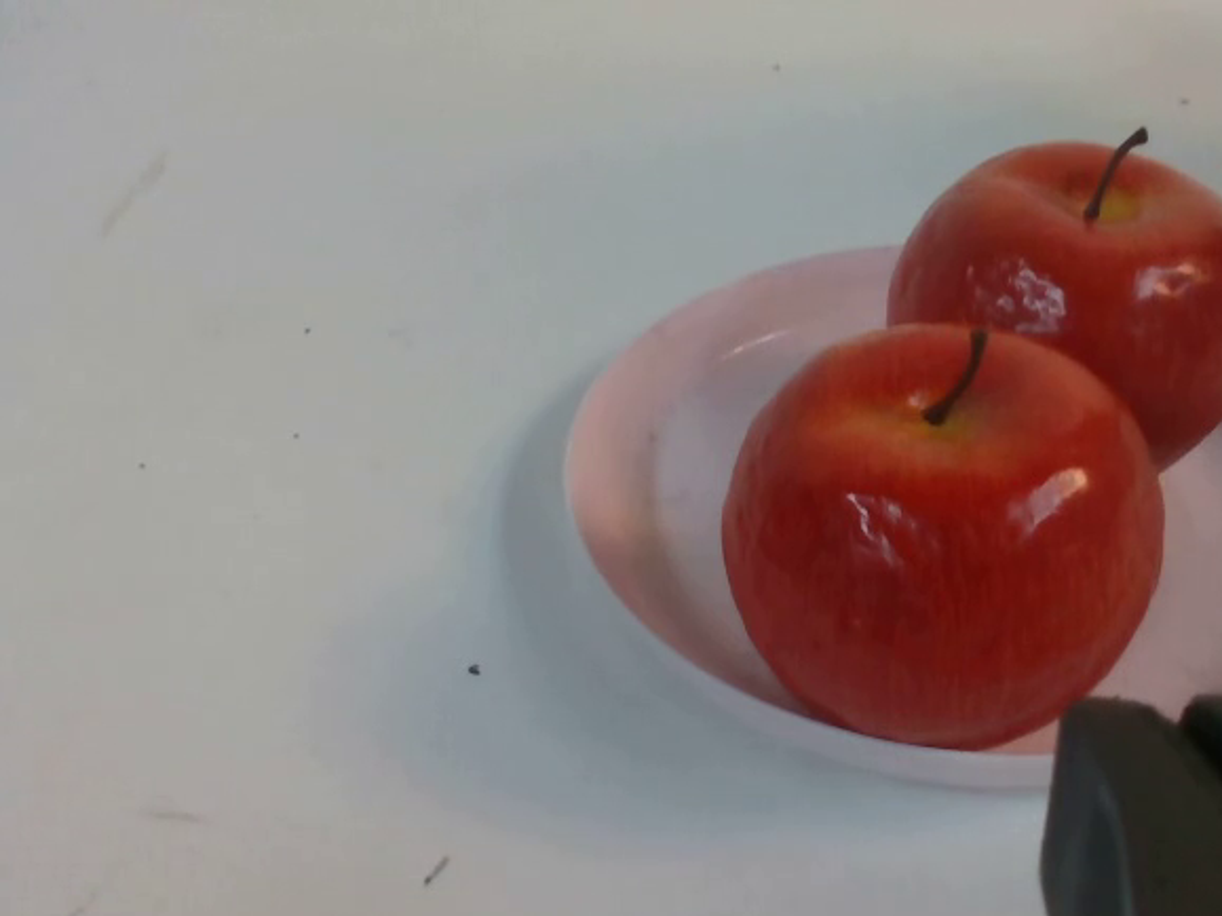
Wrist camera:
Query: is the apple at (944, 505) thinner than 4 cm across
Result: no
